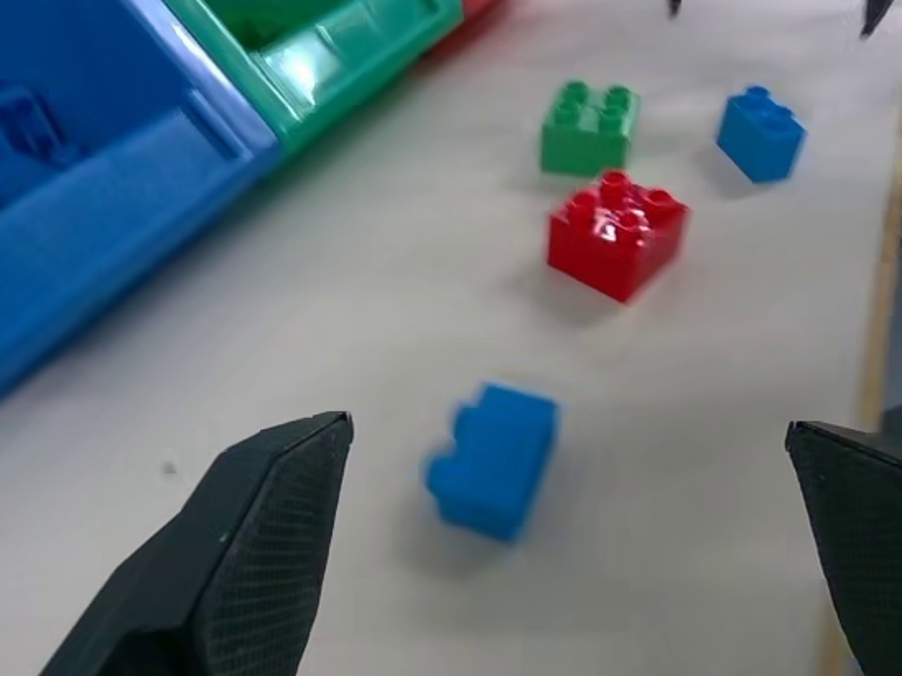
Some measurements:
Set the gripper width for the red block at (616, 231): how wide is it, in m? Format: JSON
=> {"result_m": 0.038}
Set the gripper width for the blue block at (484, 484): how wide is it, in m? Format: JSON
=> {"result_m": 0.022}
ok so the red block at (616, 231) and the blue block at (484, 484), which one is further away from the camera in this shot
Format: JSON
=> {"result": "red block"}
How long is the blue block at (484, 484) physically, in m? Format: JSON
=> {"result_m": 0.035}
